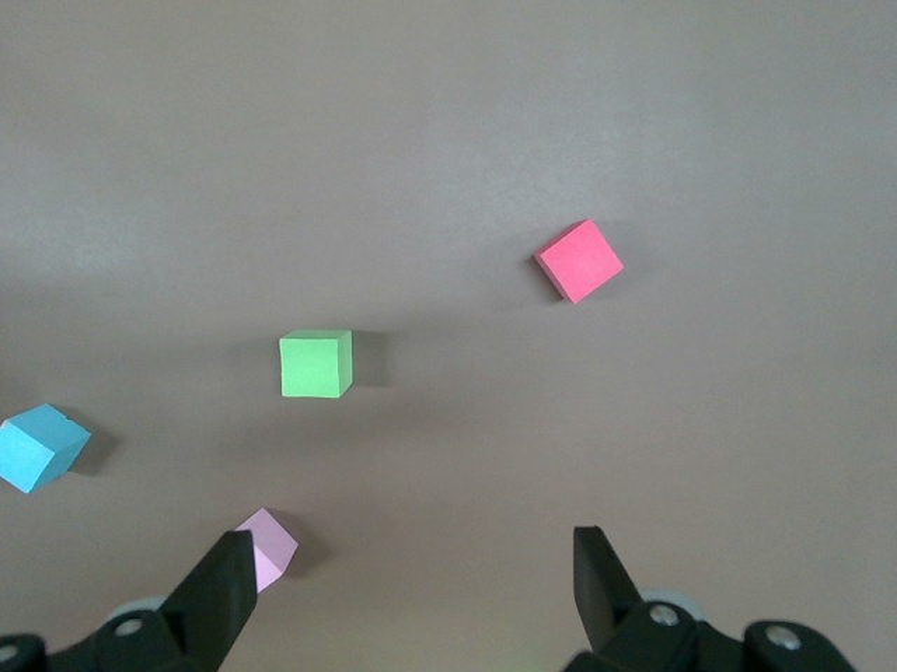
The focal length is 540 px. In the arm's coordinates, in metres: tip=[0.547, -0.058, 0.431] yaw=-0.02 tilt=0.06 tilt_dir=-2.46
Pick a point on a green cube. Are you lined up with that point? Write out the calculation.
Green cube: pixel (314, 366)
Going straight down, the gripper lands at: (456, 331)
Error right in the image ≈ -0.140 m
Error up in the image ≈ -0.025 m
Image right, in the arm's axes = (cos(yaw), sin(yaw)) = (cos(-0.02), sin(-0.02)) = (1.000, -0.020)
Image up, in the arm's axes = (-sin(yaw), cos(yaw)) = (0.020, 1.000)
Move = error right × image right + error up × image up = -0.140 × (1.000, -0.020) + (-0.025) × (0.020, 1.000) = (-0.141, -0.022) m
Goal = tip + move = (0.547, -0.058) + (-0.141, -0.022) = (0.406, -0.080) m
Distance to move = √((-0.141)² + (-0.022)²) = 0.143 m
Lined up (within 0.02 m)? 0.143 ≥ 0.02, so no
